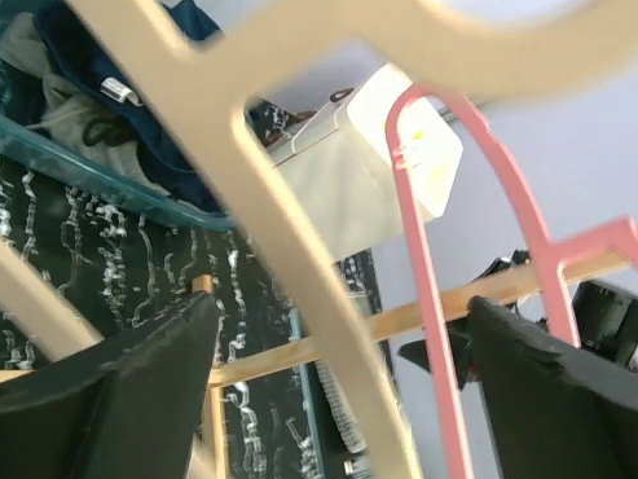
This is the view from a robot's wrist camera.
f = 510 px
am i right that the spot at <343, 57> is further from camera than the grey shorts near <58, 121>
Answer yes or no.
yes
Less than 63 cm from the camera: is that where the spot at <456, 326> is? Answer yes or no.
yes
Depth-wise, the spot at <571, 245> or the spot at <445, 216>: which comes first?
the spot at <571, 245>
